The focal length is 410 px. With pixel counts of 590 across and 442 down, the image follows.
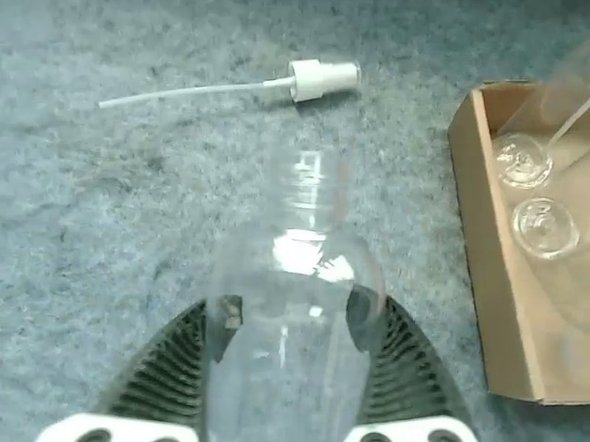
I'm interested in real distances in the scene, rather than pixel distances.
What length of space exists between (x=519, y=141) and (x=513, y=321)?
11.5 cm

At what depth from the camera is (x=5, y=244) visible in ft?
0.723

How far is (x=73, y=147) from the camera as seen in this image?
241mm

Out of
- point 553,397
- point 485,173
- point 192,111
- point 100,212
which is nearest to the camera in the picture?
point 553,397

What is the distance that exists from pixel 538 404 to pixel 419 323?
0.068 metres

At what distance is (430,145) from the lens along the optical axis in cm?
24.9

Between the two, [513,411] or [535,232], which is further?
[535,232]

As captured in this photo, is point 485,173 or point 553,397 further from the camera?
point 485,173

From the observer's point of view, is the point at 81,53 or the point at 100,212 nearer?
the point at 100,212

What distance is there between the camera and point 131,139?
244 mm

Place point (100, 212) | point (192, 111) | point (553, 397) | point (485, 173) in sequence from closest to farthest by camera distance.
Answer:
point (553, 397)
point (485, 173)
point (100, 212)
point (192, 111)

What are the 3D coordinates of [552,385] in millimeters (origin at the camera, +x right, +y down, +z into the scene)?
(123, 82, 207)

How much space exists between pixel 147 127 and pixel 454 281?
19.6cm

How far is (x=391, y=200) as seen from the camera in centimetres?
23.7

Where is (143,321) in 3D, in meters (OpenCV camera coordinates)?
(-0.082, 0.051, 0.211)

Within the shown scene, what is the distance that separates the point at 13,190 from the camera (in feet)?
0.756

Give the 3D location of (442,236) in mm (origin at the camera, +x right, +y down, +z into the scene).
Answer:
(76, 8, 231)

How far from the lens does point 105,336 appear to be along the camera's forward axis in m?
0.208

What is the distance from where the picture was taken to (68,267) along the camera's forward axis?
218 millimetres

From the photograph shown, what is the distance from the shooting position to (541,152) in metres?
0.247

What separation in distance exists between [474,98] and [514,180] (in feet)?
0.195

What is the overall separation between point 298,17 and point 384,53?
63mm

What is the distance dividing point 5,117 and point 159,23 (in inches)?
4.34
